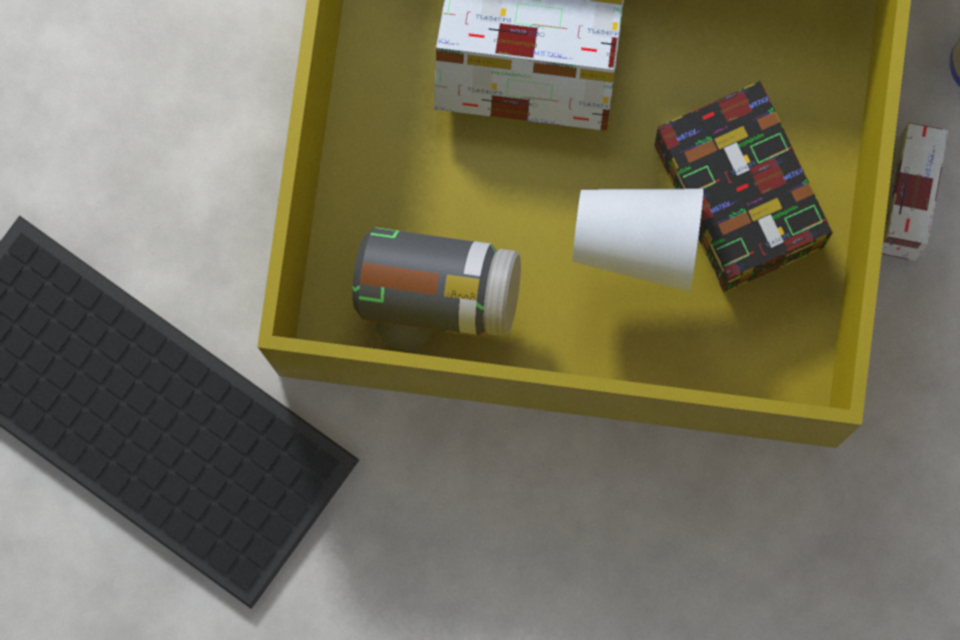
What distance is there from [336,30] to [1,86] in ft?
0.814

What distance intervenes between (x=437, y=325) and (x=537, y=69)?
0.191 m

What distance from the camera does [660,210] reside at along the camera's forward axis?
6.730 ft

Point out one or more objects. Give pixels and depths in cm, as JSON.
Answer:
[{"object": "box", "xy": [744, 186], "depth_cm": 210.6}, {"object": "jar", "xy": [436, 283], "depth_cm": 206.9}]

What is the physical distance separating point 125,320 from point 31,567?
0.187 m

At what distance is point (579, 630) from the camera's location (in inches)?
84.21

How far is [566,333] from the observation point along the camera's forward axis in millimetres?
2164

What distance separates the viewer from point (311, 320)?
2.169 metres

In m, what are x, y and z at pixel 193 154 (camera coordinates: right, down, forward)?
(-0.207, -0.119, 2.189)

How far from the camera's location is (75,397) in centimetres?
215.0

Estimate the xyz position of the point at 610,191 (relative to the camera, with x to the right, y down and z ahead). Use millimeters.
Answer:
(89, -88, 2071)

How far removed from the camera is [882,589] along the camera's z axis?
7.017 ft

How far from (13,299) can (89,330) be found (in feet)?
0.194

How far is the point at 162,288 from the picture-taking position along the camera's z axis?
2.177 metres

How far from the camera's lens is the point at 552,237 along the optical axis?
217.3 cm
